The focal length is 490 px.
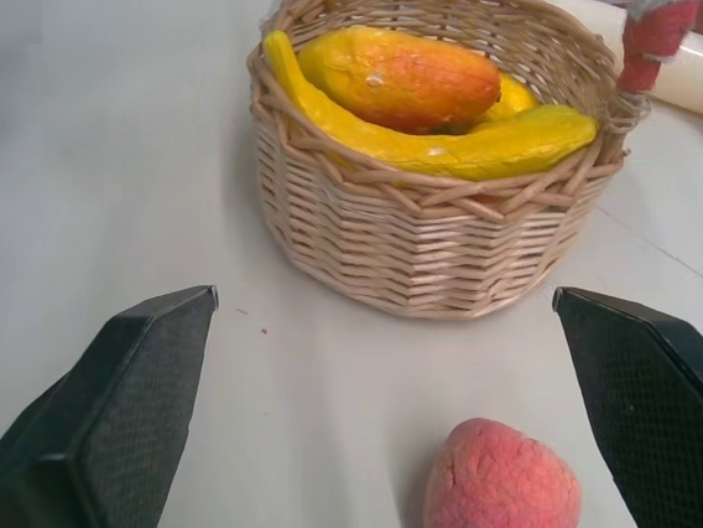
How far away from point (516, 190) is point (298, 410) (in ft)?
0.450

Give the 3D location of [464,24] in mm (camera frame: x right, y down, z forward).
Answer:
(74, -157, 317)

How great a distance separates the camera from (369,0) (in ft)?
1.003

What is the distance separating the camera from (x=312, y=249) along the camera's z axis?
0.819 feet

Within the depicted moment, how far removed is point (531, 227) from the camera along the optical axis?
21.7 centimetres

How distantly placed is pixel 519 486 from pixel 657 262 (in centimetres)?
20.8

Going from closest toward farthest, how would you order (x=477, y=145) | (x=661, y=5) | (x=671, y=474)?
(x=671, y=474) < (x=661, y=5) < (x=477, y=145)

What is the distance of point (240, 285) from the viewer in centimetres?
26.7

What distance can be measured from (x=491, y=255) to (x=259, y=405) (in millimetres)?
128

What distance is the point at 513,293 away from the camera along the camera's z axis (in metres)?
0.259

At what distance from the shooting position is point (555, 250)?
0.817 ft

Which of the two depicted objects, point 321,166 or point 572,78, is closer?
point 321,166

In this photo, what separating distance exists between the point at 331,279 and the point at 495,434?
11.6cm

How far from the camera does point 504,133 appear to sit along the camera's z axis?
0.745 ft

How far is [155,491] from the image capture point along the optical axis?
2.81 inches

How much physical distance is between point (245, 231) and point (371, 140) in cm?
10.1

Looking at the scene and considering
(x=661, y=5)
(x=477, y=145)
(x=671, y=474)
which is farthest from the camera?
(x=477, y=145)

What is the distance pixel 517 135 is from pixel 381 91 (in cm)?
7.8

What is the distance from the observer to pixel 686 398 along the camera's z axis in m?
0.063

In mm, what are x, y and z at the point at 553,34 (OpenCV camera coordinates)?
(118, -134, 282)

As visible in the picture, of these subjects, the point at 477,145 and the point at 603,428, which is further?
the point at 477,145

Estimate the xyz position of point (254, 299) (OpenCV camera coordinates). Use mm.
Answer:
(-52, 19, 262)

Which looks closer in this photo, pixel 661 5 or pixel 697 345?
pixel 697 345
